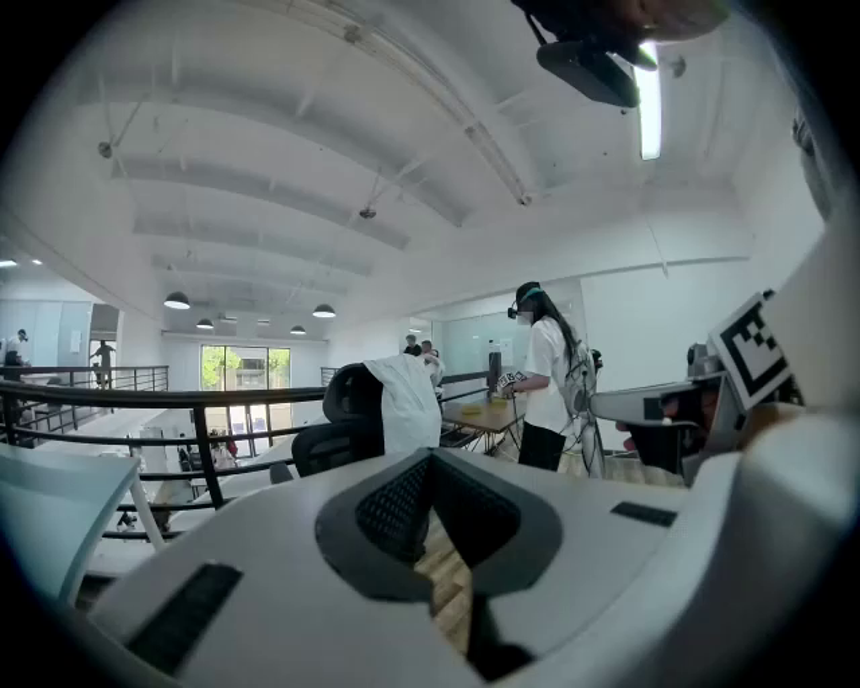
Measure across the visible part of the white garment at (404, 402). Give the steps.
Real span ≈ 13.4 cm
Endpoints: (381, 408), (434, 396)
Apparent span = √((434 − 381)² + (408 − 396)²) = 54 px
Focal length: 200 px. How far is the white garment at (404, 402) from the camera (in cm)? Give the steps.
Depth = focal length × real span ÷ apparent span = 200 × 13.4 ÷ 54 = 49.6 cm
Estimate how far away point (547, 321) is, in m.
1.08
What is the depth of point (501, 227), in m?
2.97
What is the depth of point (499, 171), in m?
2.06
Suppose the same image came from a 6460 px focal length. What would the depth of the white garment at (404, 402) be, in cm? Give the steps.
Depth = focal length × real span ÷ apparent span = 6460 × 13.4 ÷ 54 = 1603.0 cm
